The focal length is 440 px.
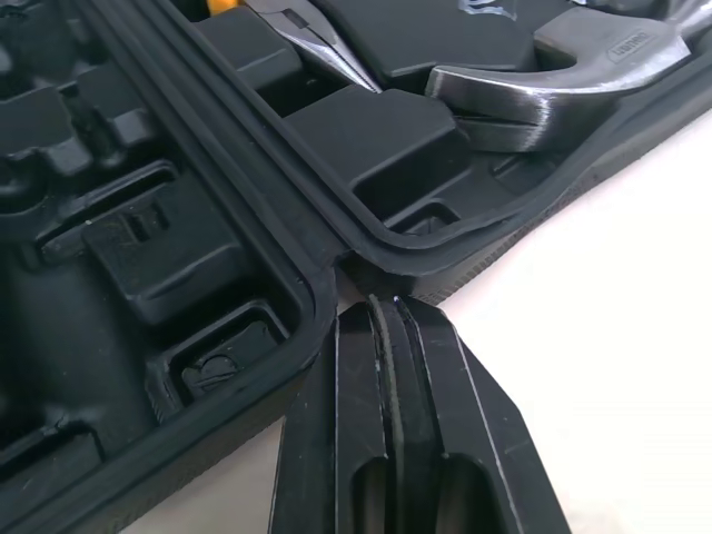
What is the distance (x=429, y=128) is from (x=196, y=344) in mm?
79

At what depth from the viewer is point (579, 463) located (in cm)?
9.5

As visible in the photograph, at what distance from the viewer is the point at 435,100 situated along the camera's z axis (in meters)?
0.118

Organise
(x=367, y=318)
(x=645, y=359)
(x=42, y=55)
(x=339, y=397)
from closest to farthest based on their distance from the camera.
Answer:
(x=339, y=397) < (x=367, y=318) < (x=645, y=359) < (x=42, y=55)

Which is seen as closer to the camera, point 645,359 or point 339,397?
point 339,397

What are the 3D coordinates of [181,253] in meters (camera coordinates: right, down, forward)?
(-0.042, -0.003, 0.106)

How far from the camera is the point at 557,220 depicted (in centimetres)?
12.8

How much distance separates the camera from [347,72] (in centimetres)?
13.5

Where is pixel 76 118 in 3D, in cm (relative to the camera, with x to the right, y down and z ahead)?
(-8.5, -4.6, 13.3)

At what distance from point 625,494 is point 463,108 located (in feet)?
0.338

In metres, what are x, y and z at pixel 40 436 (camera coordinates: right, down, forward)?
(-0.068, 0.037, 0.094)

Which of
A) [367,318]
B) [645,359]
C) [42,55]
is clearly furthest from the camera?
[42,55]

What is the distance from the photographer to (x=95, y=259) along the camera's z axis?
10.5 centimetres

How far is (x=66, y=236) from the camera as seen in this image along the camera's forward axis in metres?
0.121

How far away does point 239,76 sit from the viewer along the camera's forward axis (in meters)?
0.124

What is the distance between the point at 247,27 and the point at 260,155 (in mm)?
58

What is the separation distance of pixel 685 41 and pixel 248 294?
0.469 ft

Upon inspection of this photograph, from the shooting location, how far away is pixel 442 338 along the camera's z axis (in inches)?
2.93

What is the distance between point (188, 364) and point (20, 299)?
4.7cm

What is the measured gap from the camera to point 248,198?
0.104m

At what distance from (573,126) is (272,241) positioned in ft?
0.288

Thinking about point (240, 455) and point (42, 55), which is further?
point (42, 55)
